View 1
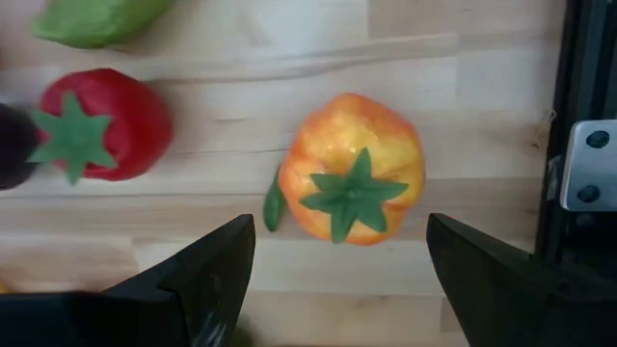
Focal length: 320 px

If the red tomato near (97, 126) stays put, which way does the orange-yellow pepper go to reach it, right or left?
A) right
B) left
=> B
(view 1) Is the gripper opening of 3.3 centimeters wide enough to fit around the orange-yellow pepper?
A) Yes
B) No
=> B
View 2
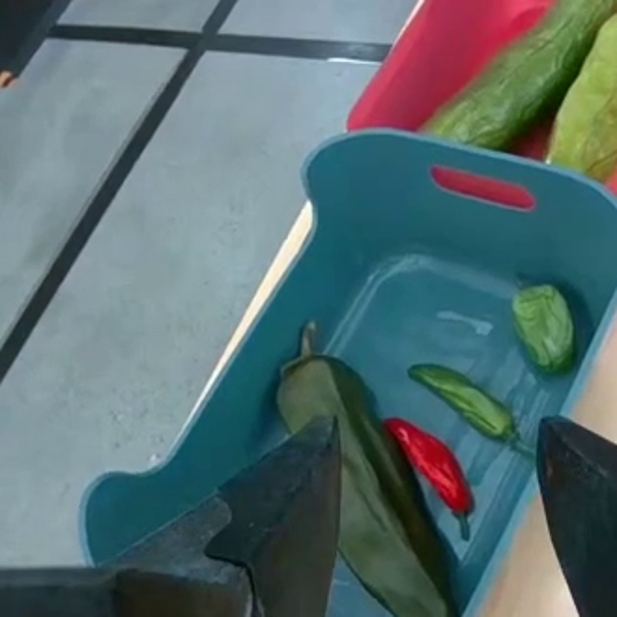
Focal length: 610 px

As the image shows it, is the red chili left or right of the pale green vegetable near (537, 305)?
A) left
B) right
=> A
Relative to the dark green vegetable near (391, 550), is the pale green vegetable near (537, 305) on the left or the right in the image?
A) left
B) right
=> B
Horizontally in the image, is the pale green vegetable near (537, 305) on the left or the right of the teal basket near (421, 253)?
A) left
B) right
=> B
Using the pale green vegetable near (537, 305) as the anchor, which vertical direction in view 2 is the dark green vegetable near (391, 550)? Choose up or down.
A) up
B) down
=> B
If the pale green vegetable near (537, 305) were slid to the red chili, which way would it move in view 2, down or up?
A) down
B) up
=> A
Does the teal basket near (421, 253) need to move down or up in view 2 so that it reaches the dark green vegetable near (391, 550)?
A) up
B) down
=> B
